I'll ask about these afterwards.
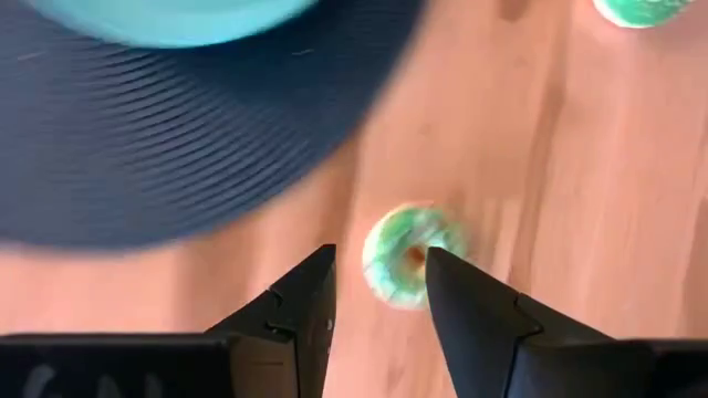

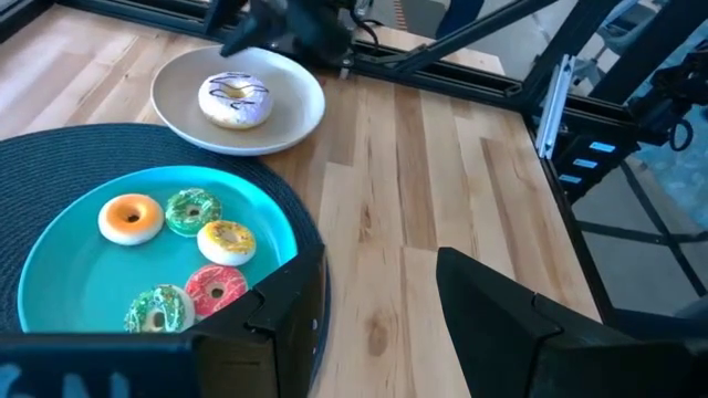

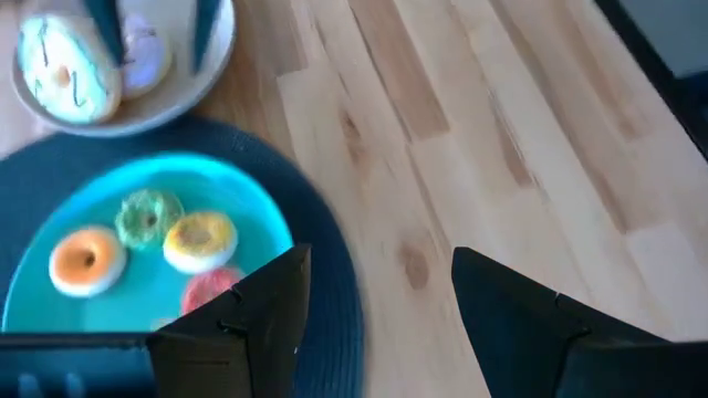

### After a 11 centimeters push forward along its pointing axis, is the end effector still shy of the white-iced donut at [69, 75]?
Yes

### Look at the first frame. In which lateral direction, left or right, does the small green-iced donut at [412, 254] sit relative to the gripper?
Right

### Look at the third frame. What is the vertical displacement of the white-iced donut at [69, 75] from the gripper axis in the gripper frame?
5.4 centimeters up

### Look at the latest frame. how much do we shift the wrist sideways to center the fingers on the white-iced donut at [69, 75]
24.8 centimeters left

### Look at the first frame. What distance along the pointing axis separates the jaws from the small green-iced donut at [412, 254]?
Roughly 7.5 centimeters

